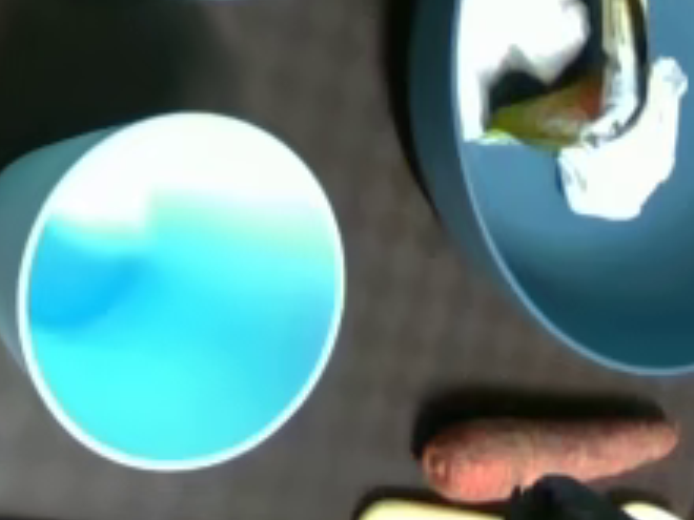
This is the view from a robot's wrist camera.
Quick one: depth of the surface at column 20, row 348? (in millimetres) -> 202 millimetres.
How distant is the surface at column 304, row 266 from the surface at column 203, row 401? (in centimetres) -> 4 centimetres.
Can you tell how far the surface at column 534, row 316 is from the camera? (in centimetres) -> 32 centimetres.
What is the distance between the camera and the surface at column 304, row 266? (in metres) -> 0.24 metres.
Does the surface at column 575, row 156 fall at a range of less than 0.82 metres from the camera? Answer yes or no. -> Yes.
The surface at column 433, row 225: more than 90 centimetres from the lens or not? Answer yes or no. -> No.
